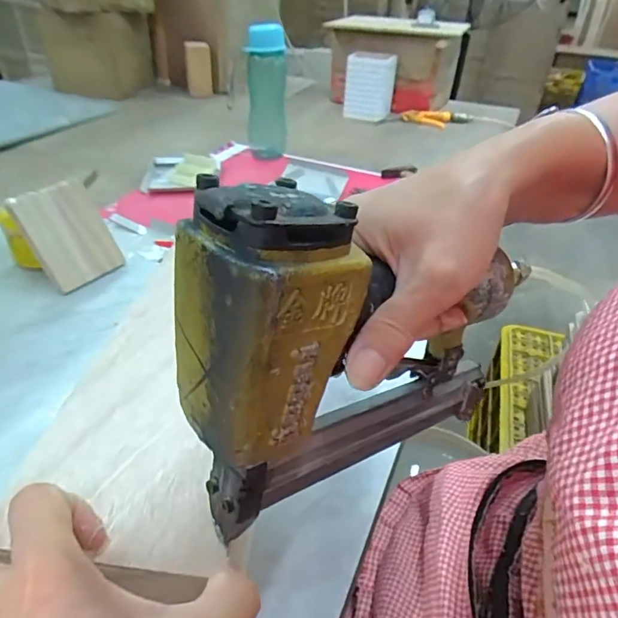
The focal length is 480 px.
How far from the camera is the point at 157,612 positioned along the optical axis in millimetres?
185

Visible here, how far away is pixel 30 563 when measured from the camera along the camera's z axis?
181 millimetres

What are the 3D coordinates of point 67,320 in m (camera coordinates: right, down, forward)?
(-0.259, 0.012, 0.512)

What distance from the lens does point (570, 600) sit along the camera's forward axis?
159 millimetres

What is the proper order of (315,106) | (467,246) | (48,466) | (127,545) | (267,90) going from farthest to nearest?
(315,106)
(267,90)
(48,466)
(127,545)
(467,246)

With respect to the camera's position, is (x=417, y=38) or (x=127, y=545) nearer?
(x=127, y=545)

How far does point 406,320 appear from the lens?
204mm

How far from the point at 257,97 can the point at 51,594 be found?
98.5 centimetres

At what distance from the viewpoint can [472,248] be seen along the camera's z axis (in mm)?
207

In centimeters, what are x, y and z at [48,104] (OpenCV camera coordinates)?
(-62.4, -48.9, 114.4)

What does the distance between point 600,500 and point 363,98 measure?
1.289 metres

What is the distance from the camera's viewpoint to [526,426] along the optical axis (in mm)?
940

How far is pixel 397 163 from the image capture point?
1.117 meters

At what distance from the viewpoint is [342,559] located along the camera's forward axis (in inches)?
12.72

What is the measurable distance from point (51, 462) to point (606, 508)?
26.9cm

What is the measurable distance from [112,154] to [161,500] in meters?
0.883

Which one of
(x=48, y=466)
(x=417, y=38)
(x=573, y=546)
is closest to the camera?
(x=573, y=546)

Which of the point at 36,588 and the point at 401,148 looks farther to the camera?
the point at 401,148

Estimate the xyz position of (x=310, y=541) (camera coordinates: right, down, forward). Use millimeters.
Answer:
(1, 159, 326)

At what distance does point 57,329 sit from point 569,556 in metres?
0.494

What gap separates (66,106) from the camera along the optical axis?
115.9 centimetres

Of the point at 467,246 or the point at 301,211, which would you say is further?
the point at 467,246

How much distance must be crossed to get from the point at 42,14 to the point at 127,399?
129.4 cm
